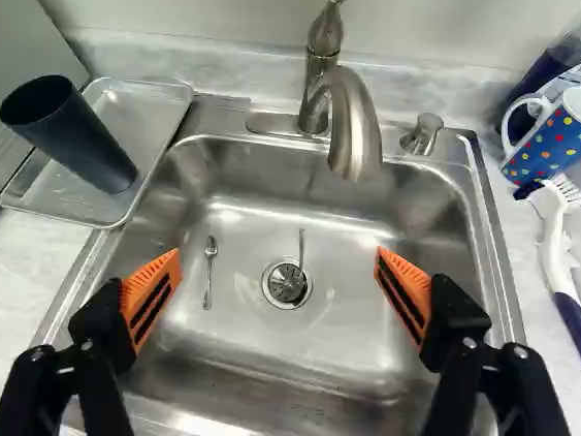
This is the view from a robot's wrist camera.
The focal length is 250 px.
If someone said the dotted mug is to the right of the faucet in this photo, would they be right?
yes
In the camera image, which way should you move to go from the faucet toward the dark cup, right or left?
left
If this photo were mirrored horizontally, which would appear on the right, the dotted mug or the dark cup?
the dark cup
Which way should I push the drain to get it farther from the soap pump: left or right, from the camera's view?
left
To stop the drain from being pushed sideways into the soap pump, which side of the drain should a stopper go on, right or left, as the camera sees it?
right
